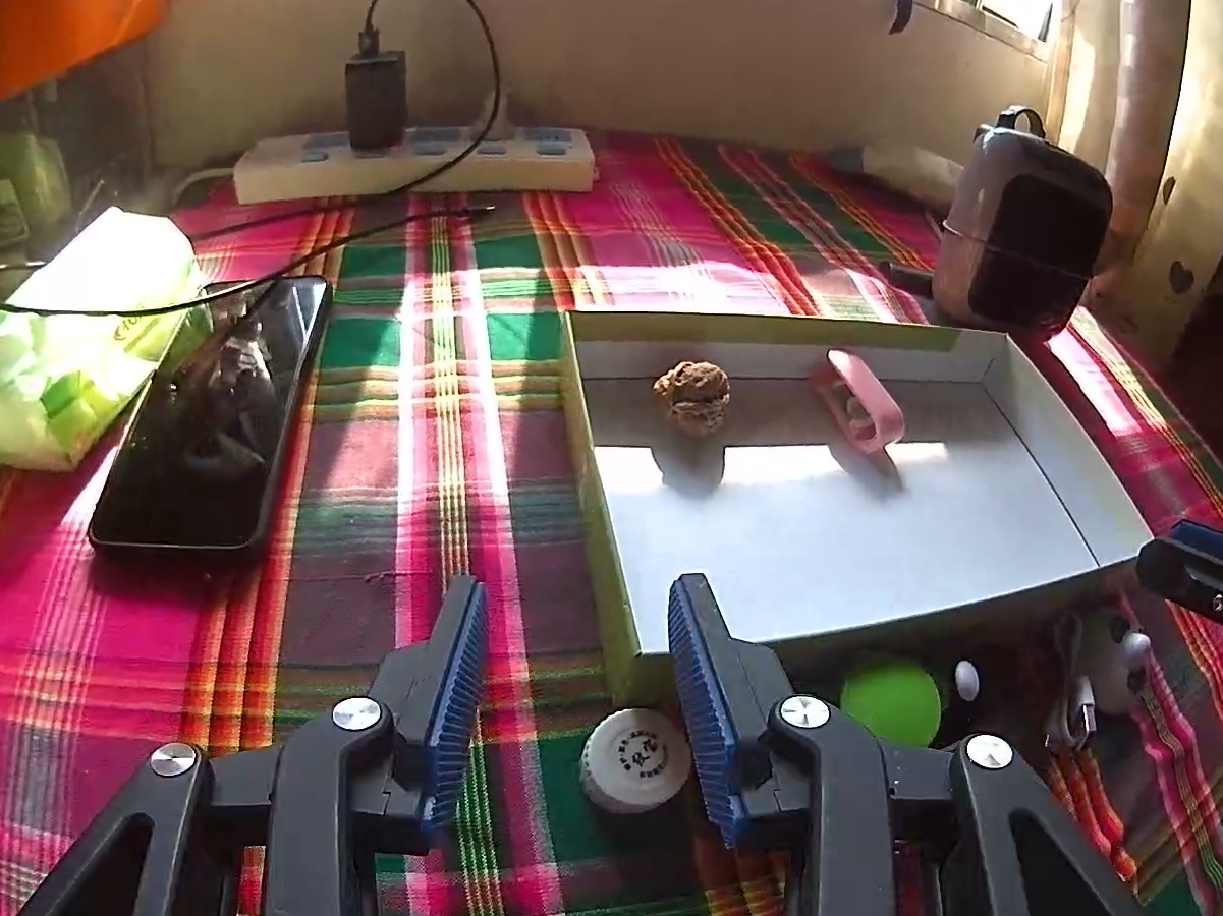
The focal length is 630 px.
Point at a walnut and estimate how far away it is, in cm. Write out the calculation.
Location: (692, 391)
Endpoints: (676, 365), (718, 428)
Apparent size = sqrt((718 - 676)^2 + (428 - 365)^2) = 76 px
True size: about 3.0 cm
Distance = focal length * true size / apparent size = 630 * 3.0 / 76 = 24.9 cm
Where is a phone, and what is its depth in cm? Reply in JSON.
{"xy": [196, 473], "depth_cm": 20.1}
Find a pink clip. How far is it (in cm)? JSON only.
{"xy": [857, 400], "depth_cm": 25.4}
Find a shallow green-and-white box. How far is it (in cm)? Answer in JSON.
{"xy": [993, 520], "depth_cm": 23.0}
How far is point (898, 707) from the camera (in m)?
0.14
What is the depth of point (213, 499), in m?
0.19
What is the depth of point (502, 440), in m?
0.24
